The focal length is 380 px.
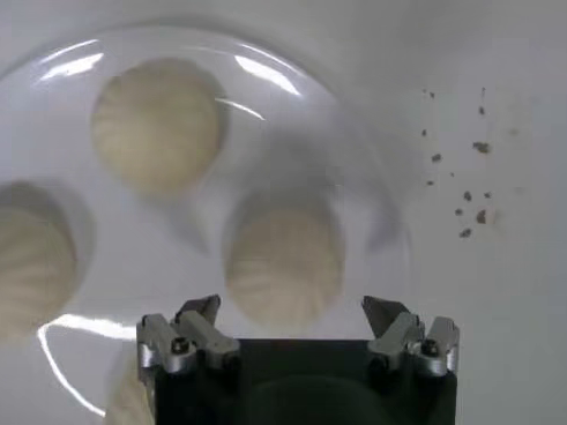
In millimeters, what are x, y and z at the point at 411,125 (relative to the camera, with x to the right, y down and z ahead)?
(97, -66, 288)

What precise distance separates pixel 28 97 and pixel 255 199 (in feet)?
0.520

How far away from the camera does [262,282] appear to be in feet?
0.867

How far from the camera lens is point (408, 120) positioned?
0.287 meters

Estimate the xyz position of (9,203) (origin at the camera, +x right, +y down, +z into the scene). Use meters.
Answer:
(-0.178, -0.006, 0.239)

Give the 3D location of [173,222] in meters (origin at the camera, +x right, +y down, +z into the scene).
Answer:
(-0.076, 0.007, 0.260)

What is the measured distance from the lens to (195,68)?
25.3 centimetres

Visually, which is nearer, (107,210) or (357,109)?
(107,210)

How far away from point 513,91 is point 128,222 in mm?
308

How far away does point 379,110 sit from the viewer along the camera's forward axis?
0.933ft

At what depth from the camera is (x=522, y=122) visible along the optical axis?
301 mm

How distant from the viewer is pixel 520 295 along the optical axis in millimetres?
298

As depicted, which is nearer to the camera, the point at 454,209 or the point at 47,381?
the point at 47,381

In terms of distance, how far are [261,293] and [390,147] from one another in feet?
0.473

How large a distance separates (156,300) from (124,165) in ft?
0.310

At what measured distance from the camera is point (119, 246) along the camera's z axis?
10.02 inches

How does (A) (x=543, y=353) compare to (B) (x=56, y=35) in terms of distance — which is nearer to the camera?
(B) (x=56, y=35)

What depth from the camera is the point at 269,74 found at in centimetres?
25.3

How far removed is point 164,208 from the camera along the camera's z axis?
0.260 metres

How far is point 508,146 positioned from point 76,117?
0.318m

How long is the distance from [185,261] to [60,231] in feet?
0.278
